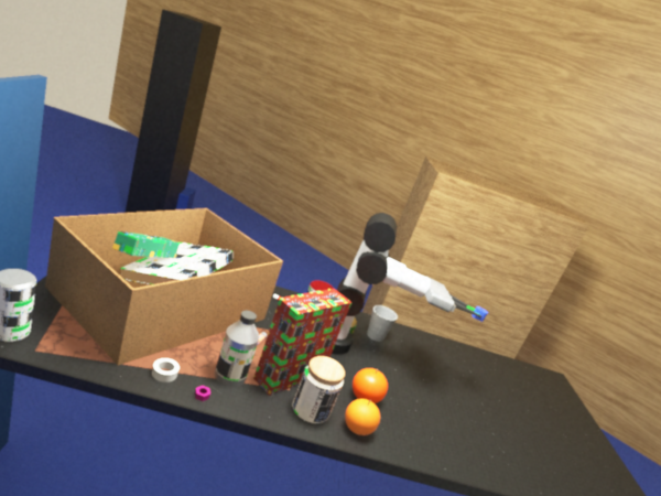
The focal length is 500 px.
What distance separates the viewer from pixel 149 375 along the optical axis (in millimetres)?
958

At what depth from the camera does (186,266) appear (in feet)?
3.739

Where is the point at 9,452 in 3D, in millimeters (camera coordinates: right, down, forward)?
(-1085, 691, 1681)

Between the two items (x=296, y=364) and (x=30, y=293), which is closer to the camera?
(x=30, y=293)

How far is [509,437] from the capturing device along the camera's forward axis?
115.7cm

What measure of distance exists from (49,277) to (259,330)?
47.8 cm

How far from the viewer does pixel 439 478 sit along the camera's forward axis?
96.6 cm

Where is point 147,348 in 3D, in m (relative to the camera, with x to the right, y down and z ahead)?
(-0.366, 0.201, 0.994)

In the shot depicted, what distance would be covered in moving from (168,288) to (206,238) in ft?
1.381

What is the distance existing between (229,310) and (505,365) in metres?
0.843

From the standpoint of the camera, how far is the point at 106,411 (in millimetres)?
1966

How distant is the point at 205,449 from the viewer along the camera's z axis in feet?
6.422

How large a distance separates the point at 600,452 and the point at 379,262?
2.414ft

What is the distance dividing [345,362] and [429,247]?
111.8 cm

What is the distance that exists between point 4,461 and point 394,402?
137.5cm

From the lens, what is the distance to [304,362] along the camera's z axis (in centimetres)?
104.6

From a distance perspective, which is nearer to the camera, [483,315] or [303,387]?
[303,387]

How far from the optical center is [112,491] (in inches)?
65.97

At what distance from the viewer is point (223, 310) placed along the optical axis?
1.123m

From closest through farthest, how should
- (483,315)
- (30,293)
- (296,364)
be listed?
(30,293) → (296,364) → (483,315)

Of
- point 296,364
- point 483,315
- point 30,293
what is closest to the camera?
point 30,293

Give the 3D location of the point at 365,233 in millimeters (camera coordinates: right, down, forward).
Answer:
(78, -33, 1120)
